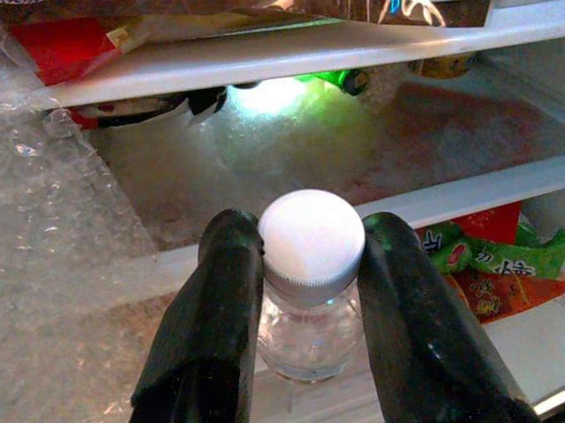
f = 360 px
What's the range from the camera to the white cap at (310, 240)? In this image, the depth of the white cap at (310, 240) is roughly 0.088 m.
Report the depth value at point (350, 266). Point (350, 266) lies at roughly 0.084 m from the camera.
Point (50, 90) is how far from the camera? Looking through the camera, point (50, 90) is about 0.121 m away.
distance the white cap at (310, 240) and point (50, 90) Taking depth into account, the white cap at (310, 240) and point (50, 90) are 0.104 m apart.
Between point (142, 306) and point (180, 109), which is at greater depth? In terms of distance to the camera, between point (142, 306) and point (180, 109) the larger belongs to point (180, 109).
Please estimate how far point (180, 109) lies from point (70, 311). The segment joining point (180, 109) and point (70, 311) has a length of 0.292 m.
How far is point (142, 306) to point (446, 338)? The vector from point (142, 306) to point (446, 338) has a length of 0.162 m.
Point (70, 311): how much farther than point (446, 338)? The depth of point (70, 311) exceeds that of point (446, 338) by 0.095 m.
